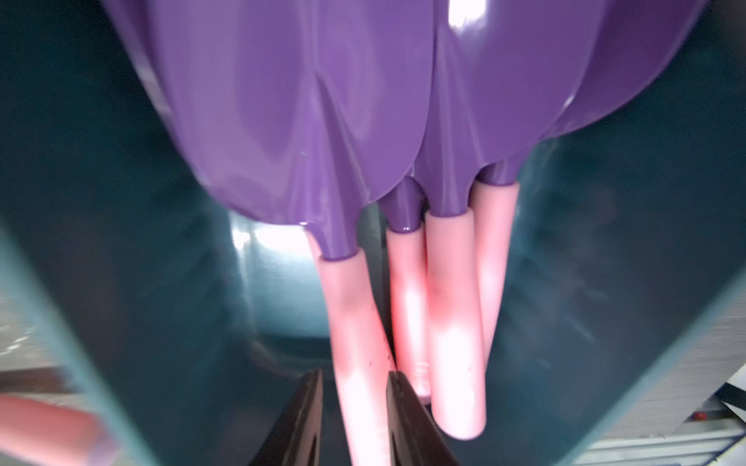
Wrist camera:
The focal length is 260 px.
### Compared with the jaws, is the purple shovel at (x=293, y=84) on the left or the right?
left

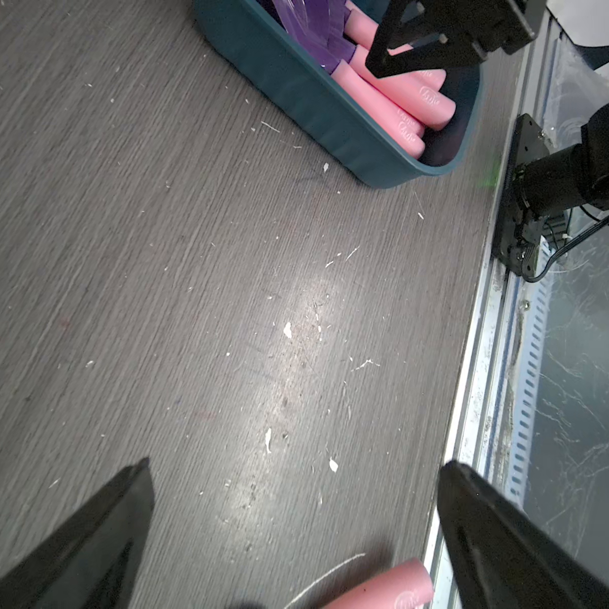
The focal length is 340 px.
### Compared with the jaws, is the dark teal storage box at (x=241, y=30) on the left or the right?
left

